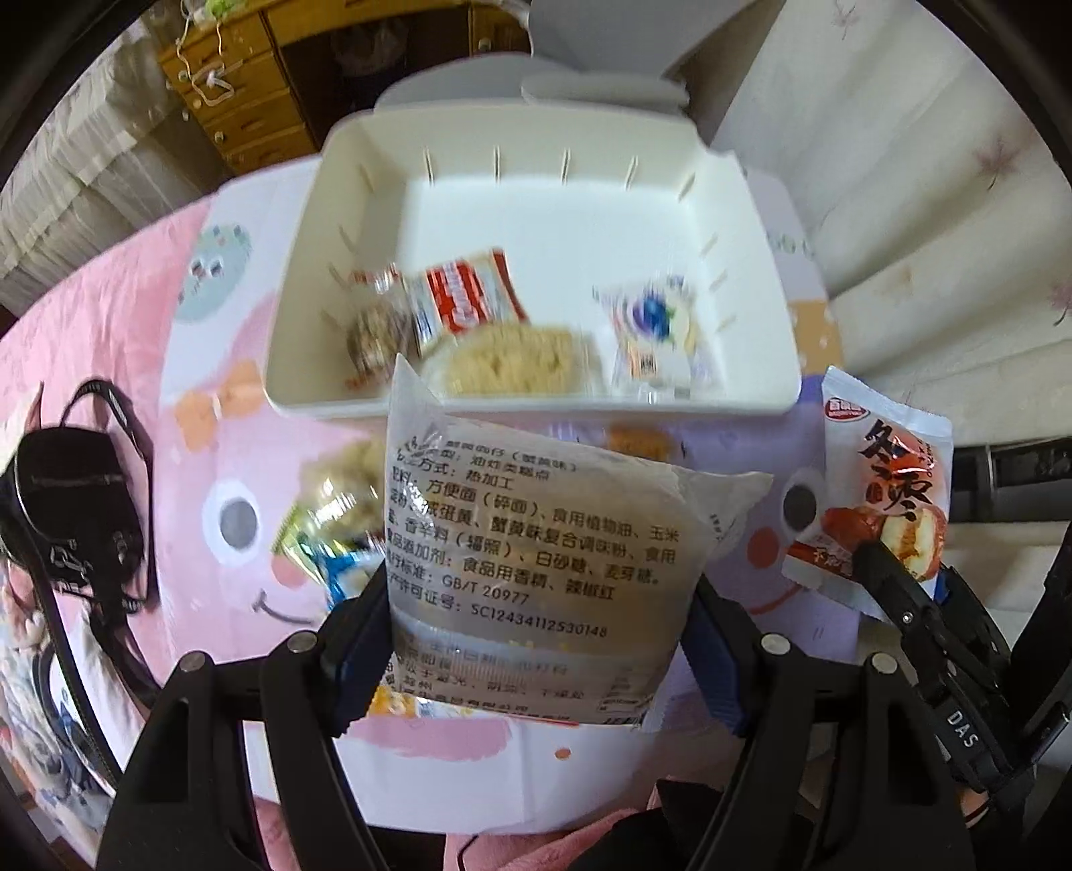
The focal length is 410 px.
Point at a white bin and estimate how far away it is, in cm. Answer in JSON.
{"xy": [321, 202], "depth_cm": 22.4}
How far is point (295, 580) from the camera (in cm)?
26.4
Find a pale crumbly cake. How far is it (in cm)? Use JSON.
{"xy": [509, 361], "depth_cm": 26.0}
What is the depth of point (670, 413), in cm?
22.4
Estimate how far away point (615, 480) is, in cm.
9.0
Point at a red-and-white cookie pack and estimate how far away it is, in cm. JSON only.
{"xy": [462, 297], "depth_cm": 28.0}
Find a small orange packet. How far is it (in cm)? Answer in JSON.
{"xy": [636, 442], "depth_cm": 28.0}
